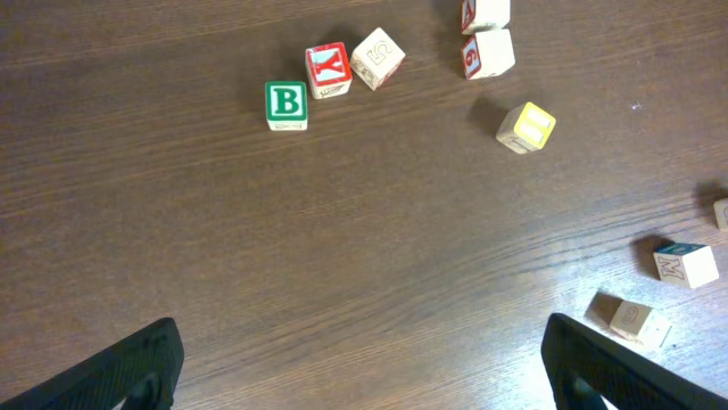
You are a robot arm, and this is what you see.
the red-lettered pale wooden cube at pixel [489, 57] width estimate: 3.9 centimetres
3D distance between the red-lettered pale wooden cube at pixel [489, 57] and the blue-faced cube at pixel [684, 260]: 24.9 centimetres
